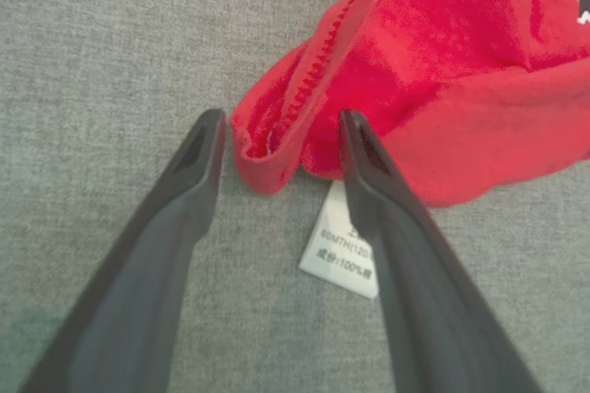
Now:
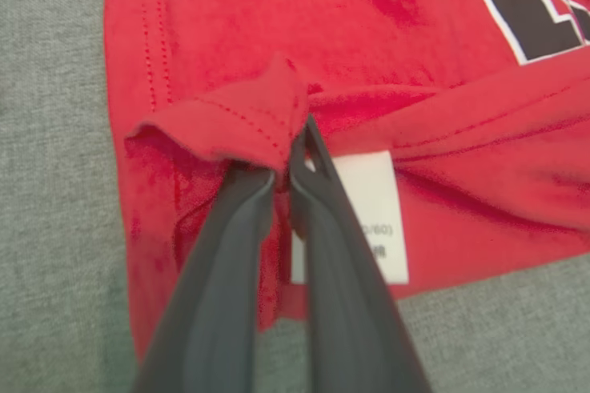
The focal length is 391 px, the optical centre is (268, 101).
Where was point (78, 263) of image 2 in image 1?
out of view
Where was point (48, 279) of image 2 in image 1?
out of view
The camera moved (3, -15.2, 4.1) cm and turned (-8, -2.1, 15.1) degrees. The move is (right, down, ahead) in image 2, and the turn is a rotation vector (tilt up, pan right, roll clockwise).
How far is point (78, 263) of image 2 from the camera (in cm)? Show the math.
In image 1: out of view, so can't triangulate
Estimated depth ≈ 9.7 cm
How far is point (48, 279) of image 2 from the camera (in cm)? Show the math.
In image 1: out of view, so can't triangulate
Estimated depth ≈ 9.5 cm
